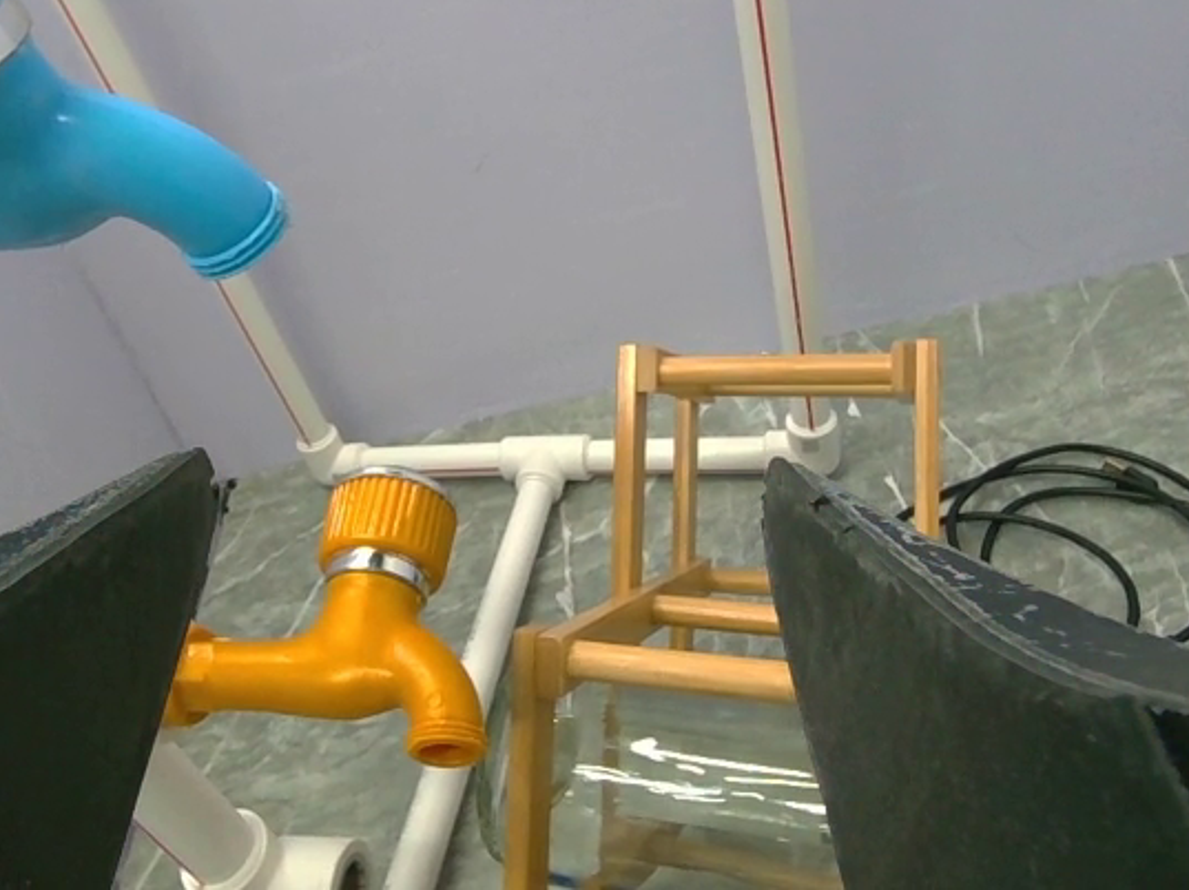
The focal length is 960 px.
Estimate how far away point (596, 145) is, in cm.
68.0
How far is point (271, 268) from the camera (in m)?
0.730
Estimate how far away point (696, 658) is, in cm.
29.7
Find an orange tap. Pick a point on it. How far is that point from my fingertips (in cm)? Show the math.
Where the fingertips would meet: at (485, 477), depth ~ 14.9 cm
Orange tap: at (366, 667), depth ~ 24.9 cm
Ahead = object depth - fingertip depth = 24.9 - 14.9 = 10.0 cm
Right of the fingertips ~ -3.5 cm
Down from the fingertips ~ 6.1 cm
Distance = sqrt(ahead**2 + right**2 + down**2) = sqrt(10.0**2 + (-3.5)**2 + 6.1**2) = 12.2 cm
